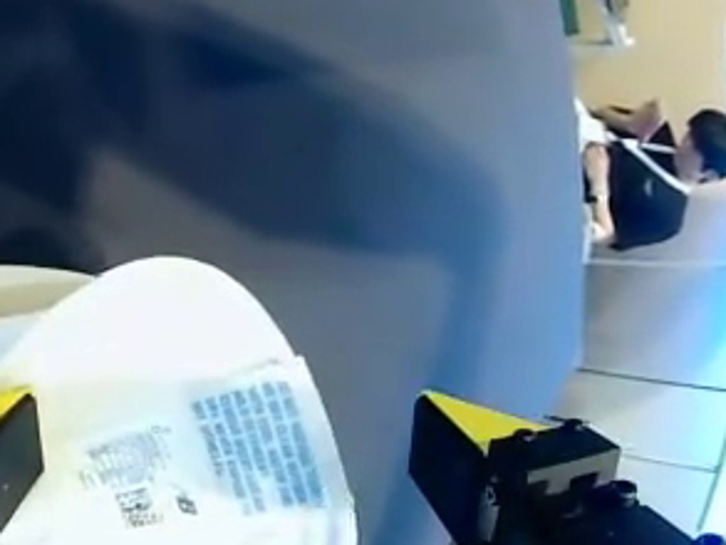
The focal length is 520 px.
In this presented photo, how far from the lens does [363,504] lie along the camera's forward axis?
1.211ft

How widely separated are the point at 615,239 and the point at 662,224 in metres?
0.181

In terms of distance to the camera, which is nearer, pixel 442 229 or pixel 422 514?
pixel 442 229

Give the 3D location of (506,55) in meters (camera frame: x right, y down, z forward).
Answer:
(0.158, -0.213, 0.493)

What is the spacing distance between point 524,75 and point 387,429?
1.306ft

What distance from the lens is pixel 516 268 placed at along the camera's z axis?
54.8 centimetres

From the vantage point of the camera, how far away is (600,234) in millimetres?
1527

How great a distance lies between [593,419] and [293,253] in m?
2.085

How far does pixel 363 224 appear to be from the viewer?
1.049ft

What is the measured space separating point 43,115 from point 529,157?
501mm

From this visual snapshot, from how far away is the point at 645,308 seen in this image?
182.2cm

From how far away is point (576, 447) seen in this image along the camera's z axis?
8.8cm

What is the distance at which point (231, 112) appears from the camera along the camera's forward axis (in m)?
0.230

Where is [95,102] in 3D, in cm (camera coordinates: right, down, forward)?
(-10.2, -6.6, 17.5)

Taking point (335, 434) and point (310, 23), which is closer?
point (310, 23)

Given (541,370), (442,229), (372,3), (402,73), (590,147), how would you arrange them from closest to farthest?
(372,3), (402,73), (442,229), (541,370), (590,147)

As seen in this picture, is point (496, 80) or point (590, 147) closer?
point (496, 80)

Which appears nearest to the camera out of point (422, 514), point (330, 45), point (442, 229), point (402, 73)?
point (330, 45)

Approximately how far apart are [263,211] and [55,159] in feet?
0.358

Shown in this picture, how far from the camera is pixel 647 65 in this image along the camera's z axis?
172.2cm

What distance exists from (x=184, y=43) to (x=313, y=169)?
100 millimetres

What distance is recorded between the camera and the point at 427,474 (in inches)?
4.65

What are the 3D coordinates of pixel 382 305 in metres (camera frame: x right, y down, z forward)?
(0.014, 0.022, 0.347)
